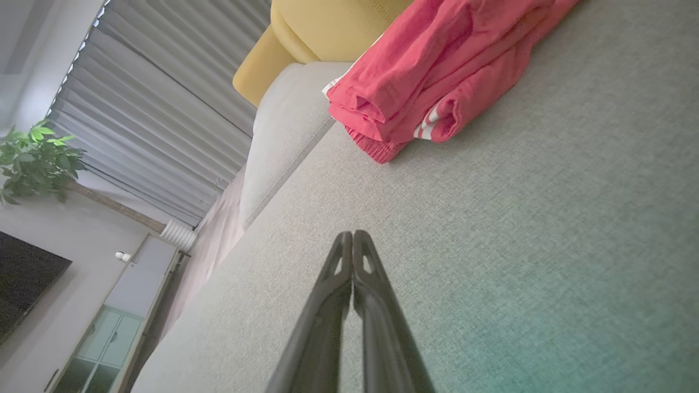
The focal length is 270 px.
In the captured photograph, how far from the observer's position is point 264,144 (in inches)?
34.90

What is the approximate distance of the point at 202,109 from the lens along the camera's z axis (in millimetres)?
3390

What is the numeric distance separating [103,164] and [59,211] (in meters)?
0.946

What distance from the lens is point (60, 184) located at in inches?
107.06

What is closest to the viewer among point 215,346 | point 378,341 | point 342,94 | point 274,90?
point 378,341

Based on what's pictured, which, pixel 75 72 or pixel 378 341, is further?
pixel 75 72

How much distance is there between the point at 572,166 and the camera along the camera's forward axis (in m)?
0.134

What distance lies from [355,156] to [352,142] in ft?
0.121

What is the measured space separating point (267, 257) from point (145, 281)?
2.880 metres

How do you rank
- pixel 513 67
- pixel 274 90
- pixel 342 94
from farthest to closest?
1. pixel 274 90
2. pixel 342 94
3. pixel 513 67

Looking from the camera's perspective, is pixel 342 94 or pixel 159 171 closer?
pixel 342 94

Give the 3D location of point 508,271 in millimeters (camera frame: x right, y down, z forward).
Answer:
(79, 26, 133)

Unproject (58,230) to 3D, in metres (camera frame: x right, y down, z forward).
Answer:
(-2.848, 0.124, 2.503)

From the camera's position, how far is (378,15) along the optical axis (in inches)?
20.37

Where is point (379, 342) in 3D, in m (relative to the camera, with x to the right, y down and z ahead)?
(0.007, 0.029, 0.063)

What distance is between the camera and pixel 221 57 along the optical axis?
3.183 m

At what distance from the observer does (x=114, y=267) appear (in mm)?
2664

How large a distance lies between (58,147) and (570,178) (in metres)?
4.062

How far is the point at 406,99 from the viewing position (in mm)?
180

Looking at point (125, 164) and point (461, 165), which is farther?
point (125, 164)

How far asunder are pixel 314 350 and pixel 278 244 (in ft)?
0.855

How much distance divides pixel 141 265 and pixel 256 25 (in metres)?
2.948

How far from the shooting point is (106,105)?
3.058m
